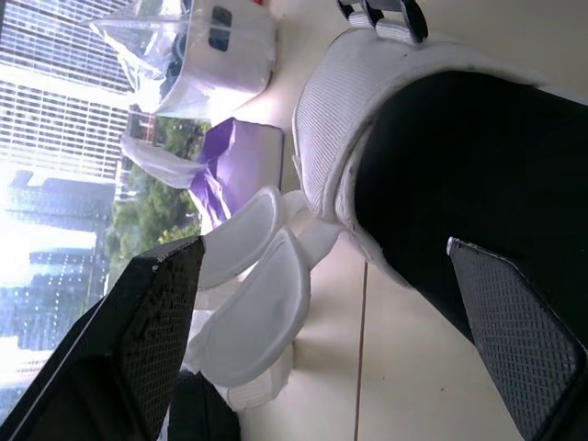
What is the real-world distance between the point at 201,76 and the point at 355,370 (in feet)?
1.065

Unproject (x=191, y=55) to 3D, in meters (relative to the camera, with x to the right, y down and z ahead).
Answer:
(-0.108, -0.168, 0.365)

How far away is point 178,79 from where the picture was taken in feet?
1.271

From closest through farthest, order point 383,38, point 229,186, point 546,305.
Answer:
point 546,305, point 383,38, point 229,186

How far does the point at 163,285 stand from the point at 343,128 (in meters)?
0.082

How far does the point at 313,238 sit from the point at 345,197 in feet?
0.076

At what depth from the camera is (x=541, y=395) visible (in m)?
0.064

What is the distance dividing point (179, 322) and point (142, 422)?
0.021m

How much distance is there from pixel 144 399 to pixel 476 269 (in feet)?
0.258

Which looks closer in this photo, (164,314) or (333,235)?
(164,314)

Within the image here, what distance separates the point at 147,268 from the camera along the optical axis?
0.069 metres

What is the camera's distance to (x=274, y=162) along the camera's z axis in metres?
0.345

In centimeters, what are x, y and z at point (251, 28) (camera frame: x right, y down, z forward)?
(-4.9, -20.6, 38.2)

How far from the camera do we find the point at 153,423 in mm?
68

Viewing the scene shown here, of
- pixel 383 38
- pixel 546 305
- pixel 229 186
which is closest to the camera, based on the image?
pixel 546 305

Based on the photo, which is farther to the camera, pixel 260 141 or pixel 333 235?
pixel 260 141

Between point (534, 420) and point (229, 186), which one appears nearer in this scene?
point (534, 420)

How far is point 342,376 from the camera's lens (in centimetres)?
22.3

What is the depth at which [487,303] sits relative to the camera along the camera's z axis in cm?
8.2

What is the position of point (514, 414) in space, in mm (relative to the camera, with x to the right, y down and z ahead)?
(44, 40, 73)

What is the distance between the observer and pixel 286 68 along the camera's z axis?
15.11 inches

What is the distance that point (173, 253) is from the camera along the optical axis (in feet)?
0.250

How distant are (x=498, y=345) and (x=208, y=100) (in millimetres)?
442
